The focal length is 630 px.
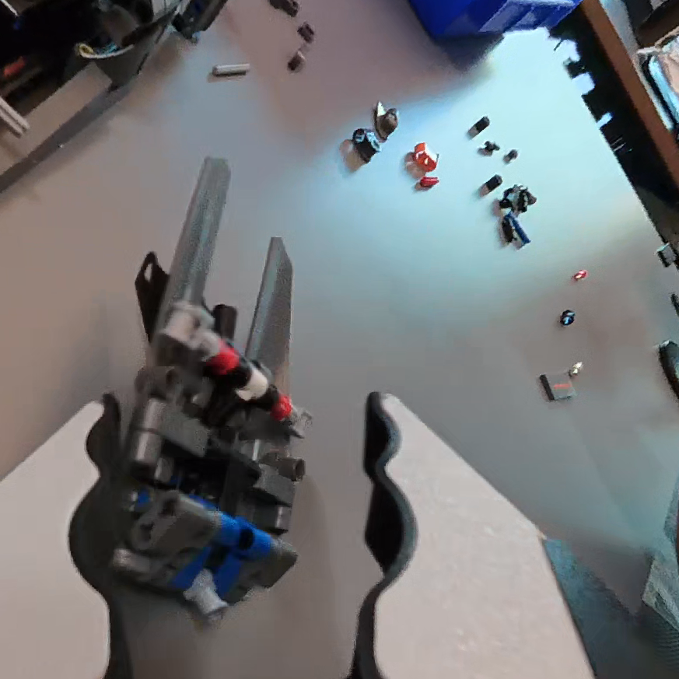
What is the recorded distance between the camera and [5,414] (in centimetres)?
14.5

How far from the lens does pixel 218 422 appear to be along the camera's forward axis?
142mm

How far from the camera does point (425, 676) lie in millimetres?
67

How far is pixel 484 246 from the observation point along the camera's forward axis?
1.344 feet

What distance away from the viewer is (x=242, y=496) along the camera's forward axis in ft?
0.46

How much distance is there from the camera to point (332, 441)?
0.755 ft

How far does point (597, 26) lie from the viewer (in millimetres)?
1645

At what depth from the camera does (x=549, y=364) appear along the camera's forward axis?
0.40m

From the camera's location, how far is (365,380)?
262 millimetres
